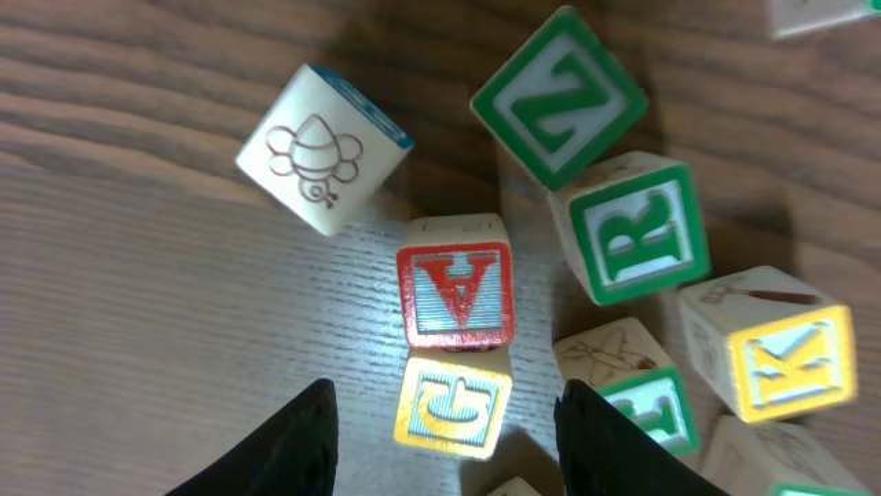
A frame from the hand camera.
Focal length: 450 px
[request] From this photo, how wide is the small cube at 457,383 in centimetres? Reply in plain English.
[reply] 3.0 cm or so.
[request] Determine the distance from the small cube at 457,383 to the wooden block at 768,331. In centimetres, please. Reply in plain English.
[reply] About 8.2 cm apart.
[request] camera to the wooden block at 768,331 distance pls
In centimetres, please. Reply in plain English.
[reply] Approximately 11.5 cm.
